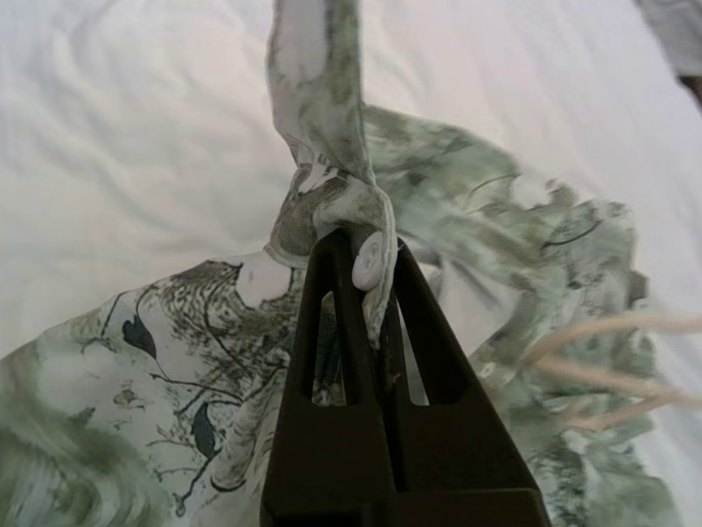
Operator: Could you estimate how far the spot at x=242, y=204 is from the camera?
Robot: 37.3 centimeters
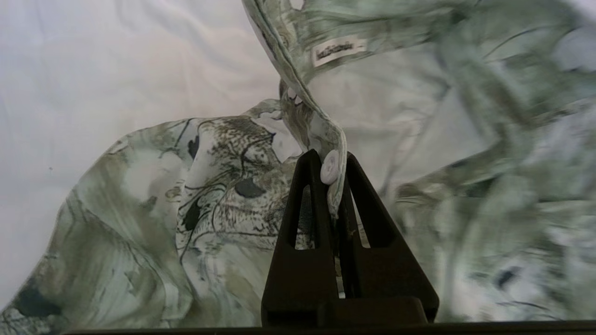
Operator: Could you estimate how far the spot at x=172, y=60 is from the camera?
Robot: 27.1 centimeters
